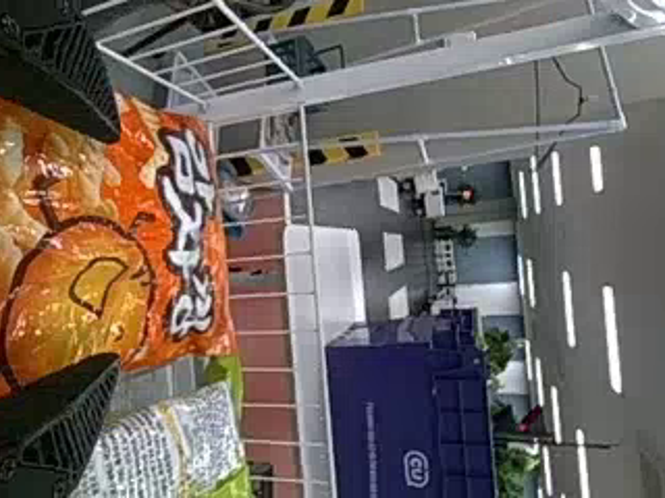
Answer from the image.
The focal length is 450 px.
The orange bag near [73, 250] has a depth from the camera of 15.9 cm.
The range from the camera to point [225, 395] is 26.9 cm.
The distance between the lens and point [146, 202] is 19.9 cm.
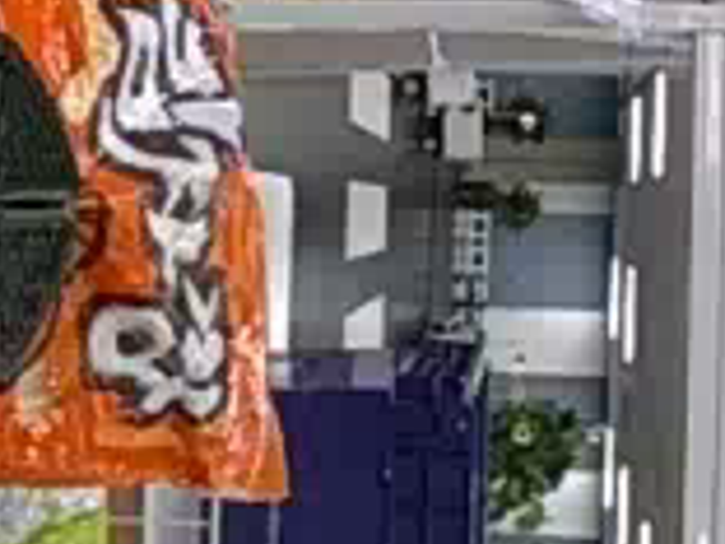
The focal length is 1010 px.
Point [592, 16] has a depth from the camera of 49.1 cm.
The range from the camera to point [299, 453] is 117.8 cm.
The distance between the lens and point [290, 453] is 118.0 cm.
